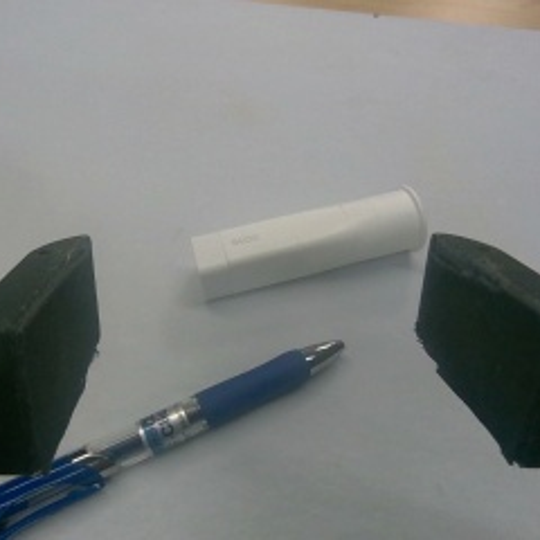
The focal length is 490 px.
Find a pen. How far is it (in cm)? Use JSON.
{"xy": [23, 500], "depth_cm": 14.4}
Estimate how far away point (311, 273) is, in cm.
18.9
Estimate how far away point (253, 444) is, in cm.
15.5
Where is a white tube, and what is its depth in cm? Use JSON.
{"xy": [268, 253], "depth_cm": 18.0}
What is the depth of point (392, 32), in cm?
31.7
